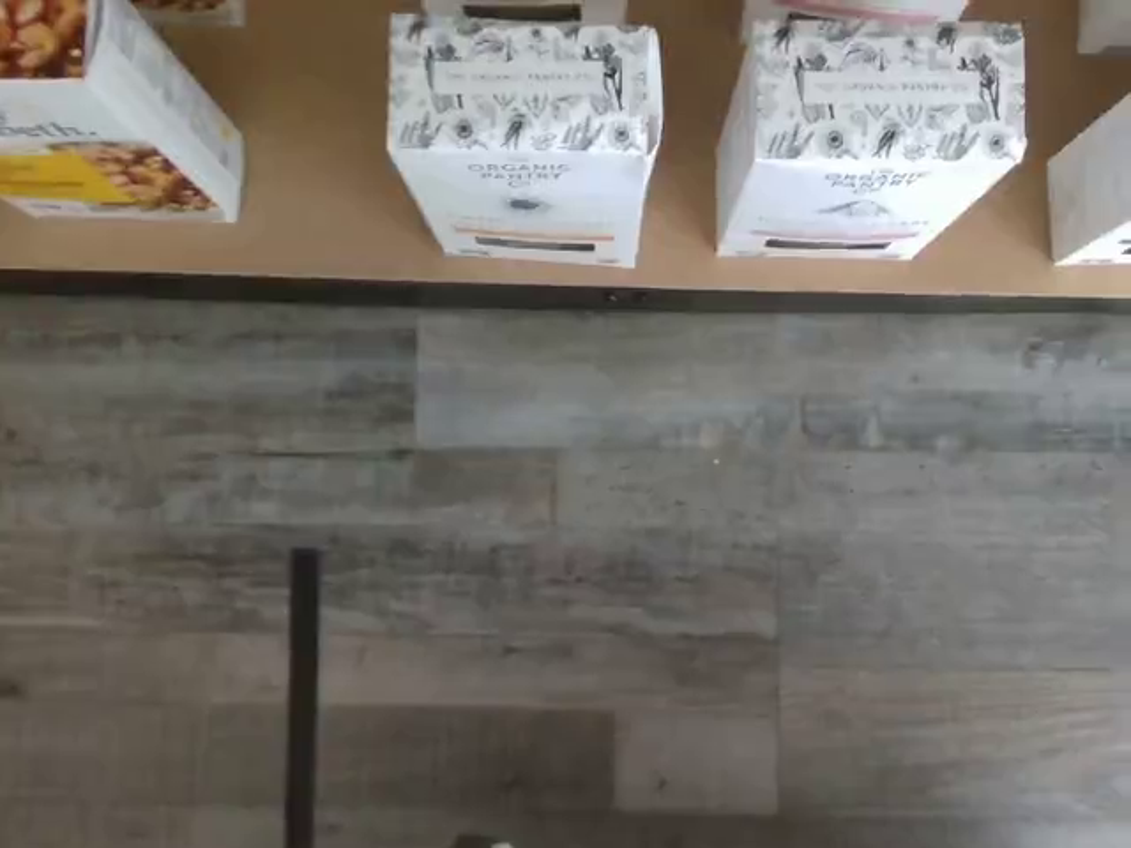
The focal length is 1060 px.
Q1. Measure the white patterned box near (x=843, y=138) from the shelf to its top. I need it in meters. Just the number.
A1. 0.184

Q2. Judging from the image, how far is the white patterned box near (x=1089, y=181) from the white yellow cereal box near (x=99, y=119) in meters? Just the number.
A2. 0.519

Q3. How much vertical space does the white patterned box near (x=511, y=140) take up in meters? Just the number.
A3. 0.192

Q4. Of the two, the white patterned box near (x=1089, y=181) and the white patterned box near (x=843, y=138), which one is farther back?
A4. white patterned box near (x=1089, y=181)

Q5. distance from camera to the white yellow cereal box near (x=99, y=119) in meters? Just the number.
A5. 0.509

